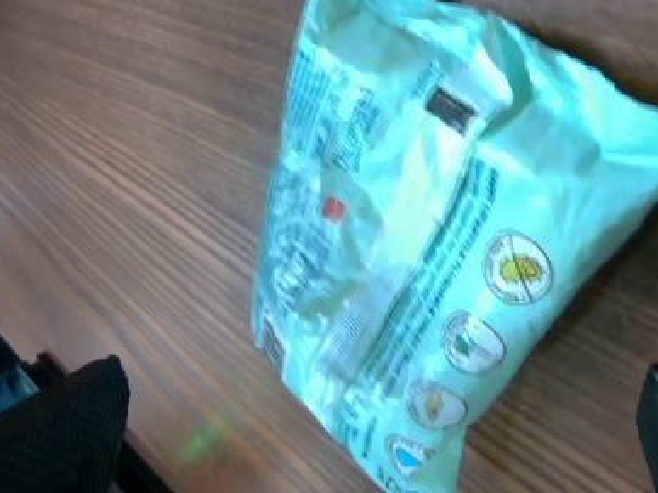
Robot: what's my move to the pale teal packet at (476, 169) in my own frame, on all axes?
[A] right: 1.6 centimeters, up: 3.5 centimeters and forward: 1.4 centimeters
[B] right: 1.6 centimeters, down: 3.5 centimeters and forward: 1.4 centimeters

[A]

